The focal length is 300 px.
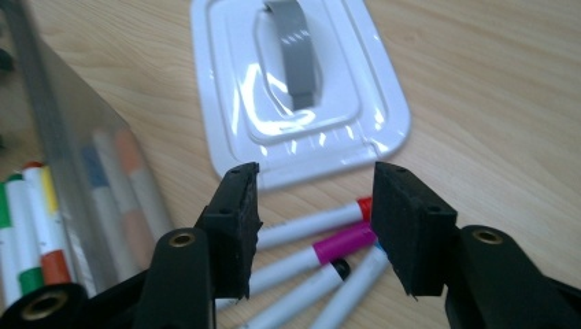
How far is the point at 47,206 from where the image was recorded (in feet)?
0.77

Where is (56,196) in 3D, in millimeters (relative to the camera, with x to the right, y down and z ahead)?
(-90, 12, 114)

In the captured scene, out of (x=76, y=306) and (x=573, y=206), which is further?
(x=573, y=206)

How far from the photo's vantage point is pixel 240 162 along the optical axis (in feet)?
0.79

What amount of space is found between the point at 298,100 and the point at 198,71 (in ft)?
0.34

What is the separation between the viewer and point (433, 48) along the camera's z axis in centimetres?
27.1

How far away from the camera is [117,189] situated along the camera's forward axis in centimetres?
23.4

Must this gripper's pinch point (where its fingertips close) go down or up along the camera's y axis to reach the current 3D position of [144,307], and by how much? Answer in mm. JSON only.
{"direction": "down", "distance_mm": 18}

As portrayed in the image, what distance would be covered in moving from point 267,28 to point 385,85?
128 millimetres

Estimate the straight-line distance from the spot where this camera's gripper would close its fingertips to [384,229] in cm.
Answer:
3.3

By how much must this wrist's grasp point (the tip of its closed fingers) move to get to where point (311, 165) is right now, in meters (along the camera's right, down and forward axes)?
(0.008, -0.006, 0.126)

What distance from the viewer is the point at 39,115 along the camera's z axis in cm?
12.8

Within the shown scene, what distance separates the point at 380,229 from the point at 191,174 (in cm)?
19.9

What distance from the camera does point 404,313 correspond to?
202 millimetres

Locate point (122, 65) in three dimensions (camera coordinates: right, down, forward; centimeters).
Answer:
(-17.3, -10.3, 30.6)

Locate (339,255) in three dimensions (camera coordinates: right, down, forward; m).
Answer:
(0.035, 0.064, 0.209)

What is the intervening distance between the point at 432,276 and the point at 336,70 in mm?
220

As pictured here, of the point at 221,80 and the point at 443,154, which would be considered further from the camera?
the point at 221,80

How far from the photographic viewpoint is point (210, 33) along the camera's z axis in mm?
296

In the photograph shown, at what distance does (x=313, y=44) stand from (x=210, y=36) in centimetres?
10.4

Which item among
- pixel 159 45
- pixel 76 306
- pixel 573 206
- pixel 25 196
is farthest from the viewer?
pixel 159 45

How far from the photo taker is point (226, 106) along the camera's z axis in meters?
0.26

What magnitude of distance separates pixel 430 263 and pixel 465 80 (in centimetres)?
24.1

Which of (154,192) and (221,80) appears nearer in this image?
(154,192)

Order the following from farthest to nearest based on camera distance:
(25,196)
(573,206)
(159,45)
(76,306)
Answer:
(159,45) → (25,196) → (573,206) → (76,306)

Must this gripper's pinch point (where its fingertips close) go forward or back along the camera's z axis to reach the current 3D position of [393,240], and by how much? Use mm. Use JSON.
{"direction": "back", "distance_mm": 30}

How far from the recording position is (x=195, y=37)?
293 mm
